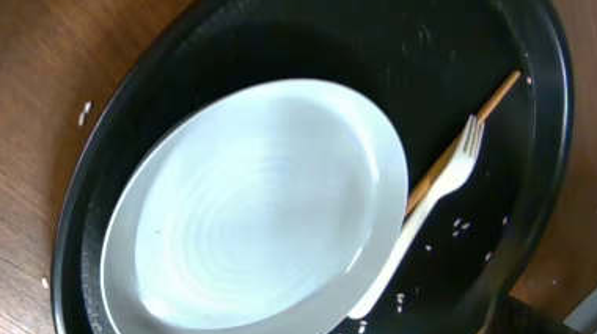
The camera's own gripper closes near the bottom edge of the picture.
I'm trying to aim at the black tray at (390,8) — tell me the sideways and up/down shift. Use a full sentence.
The in-plane displacement between the gripper axis and the black tray at (390,8) amounts to 3.2 in right and 0.7 in up.
